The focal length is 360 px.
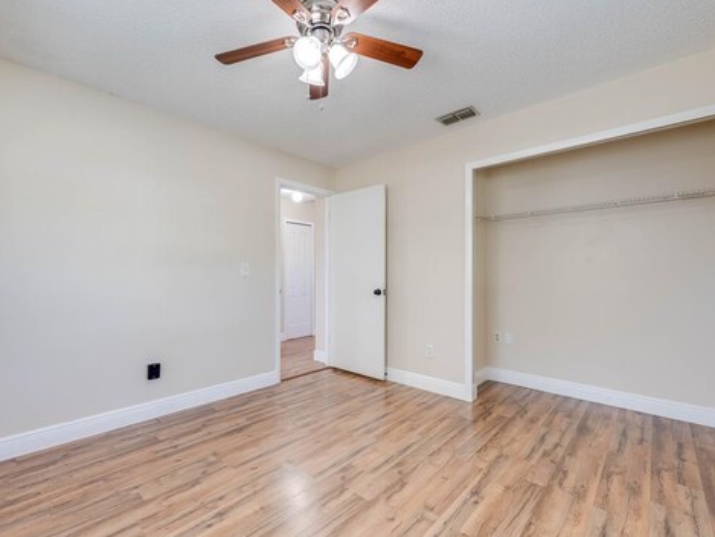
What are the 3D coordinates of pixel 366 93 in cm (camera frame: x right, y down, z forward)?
(5, -127, 270)

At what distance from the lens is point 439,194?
3603 millimetres

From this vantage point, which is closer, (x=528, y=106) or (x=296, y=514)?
(x=296, y=514)

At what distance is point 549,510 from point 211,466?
1.85 metres

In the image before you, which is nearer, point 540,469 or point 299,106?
point 540,469

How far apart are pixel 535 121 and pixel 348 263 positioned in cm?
219

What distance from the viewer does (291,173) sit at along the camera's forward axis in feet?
12.9

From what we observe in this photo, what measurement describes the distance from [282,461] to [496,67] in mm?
2849

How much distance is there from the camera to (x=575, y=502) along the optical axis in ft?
6.29

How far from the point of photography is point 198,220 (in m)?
3.08

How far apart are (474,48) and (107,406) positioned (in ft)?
11.2

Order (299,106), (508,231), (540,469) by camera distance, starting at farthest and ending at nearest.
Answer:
(508,231), (299,106), (540,469)

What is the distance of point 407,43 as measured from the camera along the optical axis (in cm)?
218

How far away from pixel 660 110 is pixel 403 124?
174 centimetres

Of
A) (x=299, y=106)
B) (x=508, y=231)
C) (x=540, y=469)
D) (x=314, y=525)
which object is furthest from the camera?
(x=508, y=231)

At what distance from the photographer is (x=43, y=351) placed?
2183mm

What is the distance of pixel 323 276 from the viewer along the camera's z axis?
472 centimetres

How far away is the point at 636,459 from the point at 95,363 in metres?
3.63

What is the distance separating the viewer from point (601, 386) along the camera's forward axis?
3.37 meters

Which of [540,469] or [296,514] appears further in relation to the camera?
[540,469]

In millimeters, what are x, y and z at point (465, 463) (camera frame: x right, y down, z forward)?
(647, 1194, 2259)

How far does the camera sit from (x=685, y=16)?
6.86ft

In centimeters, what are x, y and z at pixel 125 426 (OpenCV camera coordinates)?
(-175, 119, 254)
